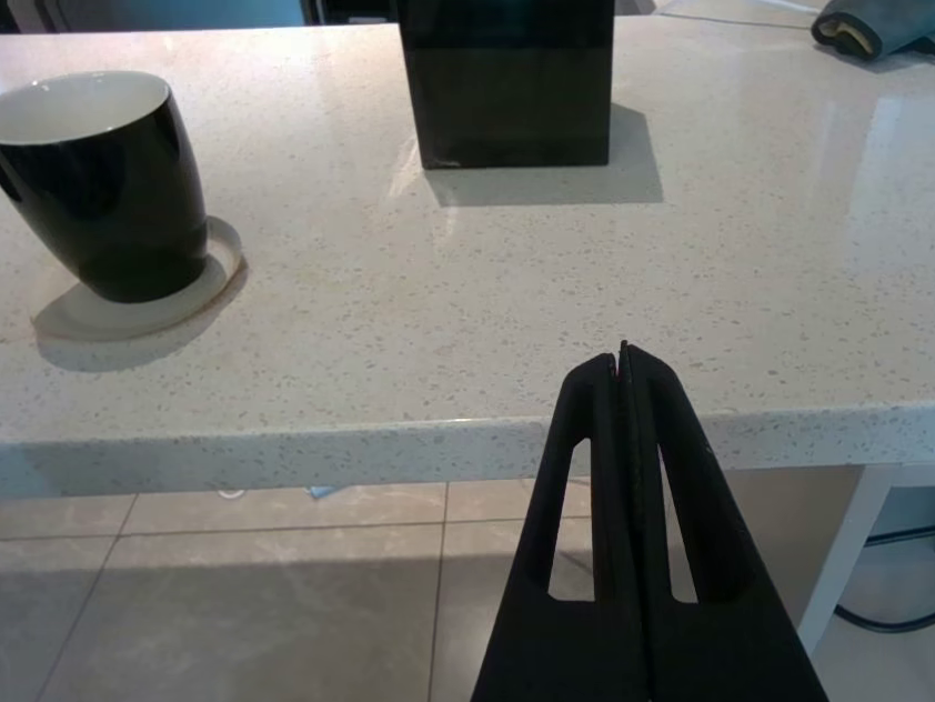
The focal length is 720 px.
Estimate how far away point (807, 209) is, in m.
0.42
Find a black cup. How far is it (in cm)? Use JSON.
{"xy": [96, 178], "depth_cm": 32.2}
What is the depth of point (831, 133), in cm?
49.1
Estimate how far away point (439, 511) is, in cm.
134.8
